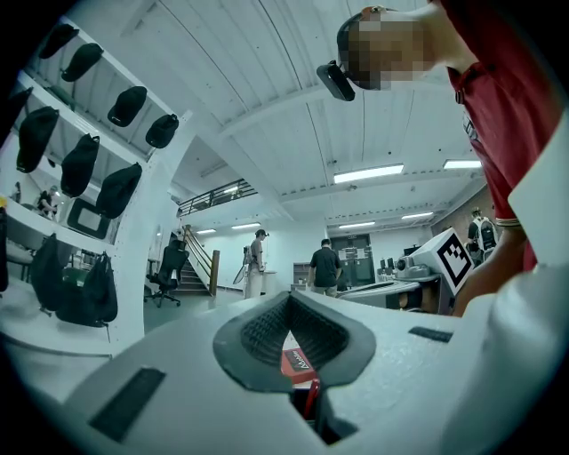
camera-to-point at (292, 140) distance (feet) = 6.3
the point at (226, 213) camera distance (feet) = 14.5
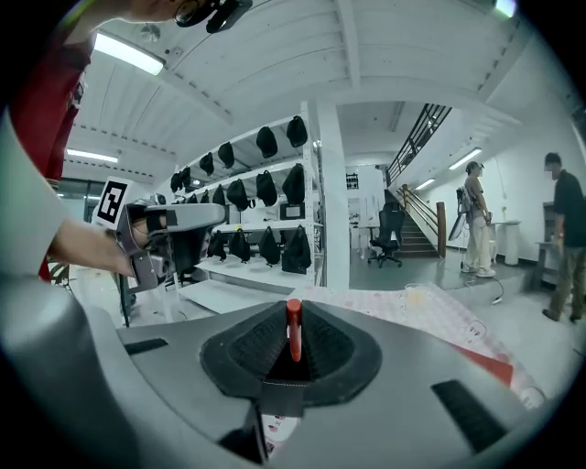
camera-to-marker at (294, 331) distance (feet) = 0.3
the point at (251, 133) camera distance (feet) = 3.5
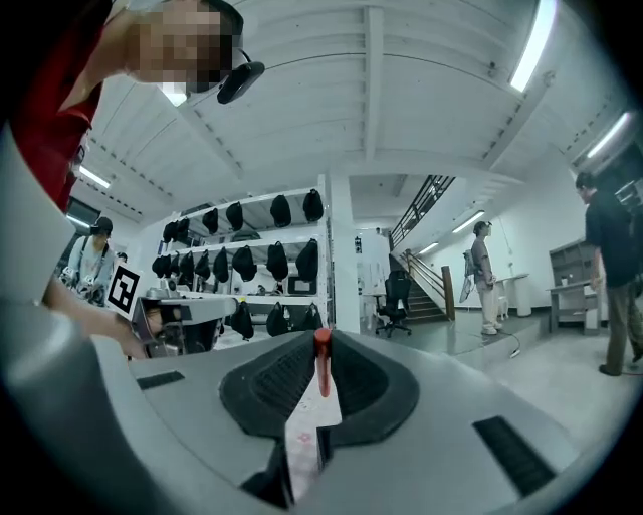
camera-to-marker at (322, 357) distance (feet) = 0.3
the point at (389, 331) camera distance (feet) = 8.2
